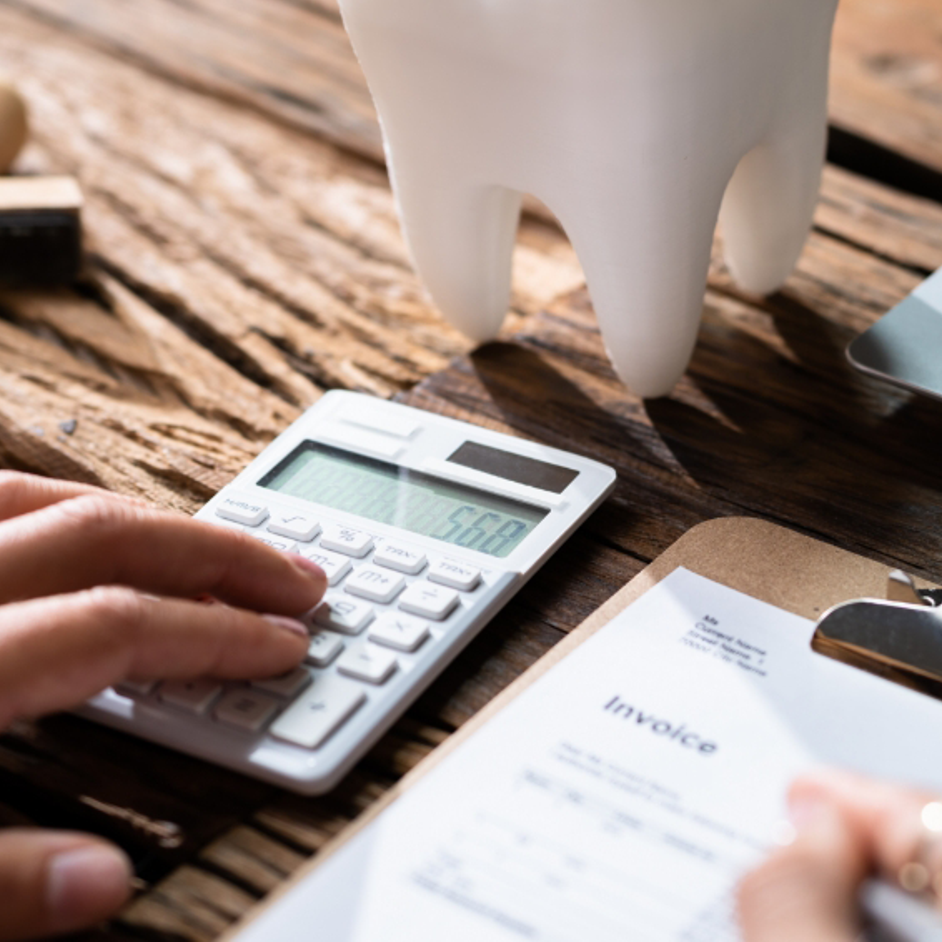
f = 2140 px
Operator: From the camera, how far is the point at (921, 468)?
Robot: The point at (921, 468) is at a depth of 638 mm.
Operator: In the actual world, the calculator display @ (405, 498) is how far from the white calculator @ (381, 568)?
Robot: The vector from the calculator display @ (405, 498) to the white calculator @ (381, 568) has a length of 38 mm.
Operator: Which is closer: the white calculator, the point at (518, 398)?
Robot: In the depth comparison of the white calculator and the point at (518, 398), the closer one is the white calculator.
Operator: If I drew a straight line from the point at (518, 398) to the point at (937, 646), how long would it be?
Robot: A straight line from the point at (518, 398) to the point at (937, 646) would be 180 mm long.
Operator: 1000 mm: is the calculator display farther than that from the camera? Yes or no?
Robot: No.
